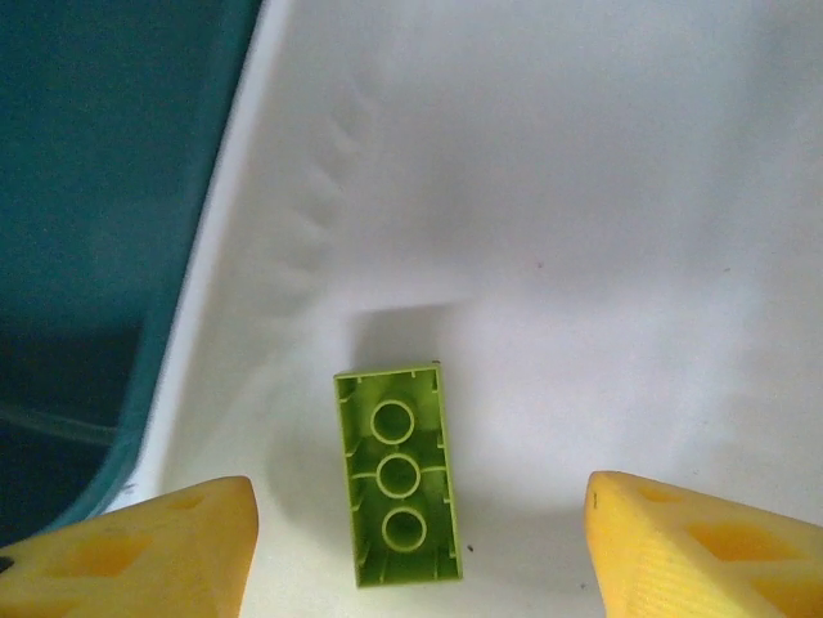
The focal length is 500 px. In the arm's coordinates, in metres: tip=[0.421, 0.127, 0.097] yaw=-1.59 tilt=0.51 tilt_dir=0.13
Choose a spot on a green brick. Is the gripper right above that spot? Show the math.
Green brick: pixel (399, 477)
Spot straight below the gripper: (434, 439)
Offset right in the picture ≈ -0.011 m
Offset up in the picture ≈ -0.011 m
Picture right, in the arm's axes = (cos(yaw), sin(yaw)) = (cos(-1.59), sin(-1.59)) = (-0.019, -1.000)
Picture up, in the arm's axes = (-sin(yaw), cos(yaw)) = (1.000, -0.019)
Move = offset right × picture right + offset up × picture up = -0.011 × (-0.019, -1.000) + (-0.011) × (1.000, -0.019) = (-0.011, 0.011) m
Goal = tip + move = (0.421, 0.127) + (-0.011, 0.011) = (0.410, 0.138) m
Length of the move = √((-0.011)² + 0.011²) = 0.016 m
Lined up (within 0.02 m)? 0.016 < 0.02, so yes
